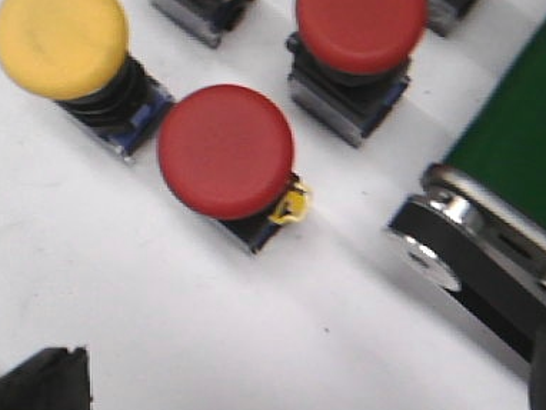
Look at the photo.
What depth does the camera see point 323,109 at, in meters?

0.255 meters

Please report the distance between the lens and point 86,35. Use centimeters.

20.3 centimeters

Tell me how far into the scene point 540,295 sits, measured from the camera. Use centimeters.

20.3 centimeters

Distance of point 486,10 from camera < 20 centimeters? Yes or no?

no

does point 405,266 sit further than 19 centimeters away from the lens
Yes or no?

yes

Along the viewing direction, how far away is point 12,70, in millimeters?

203 millimeters

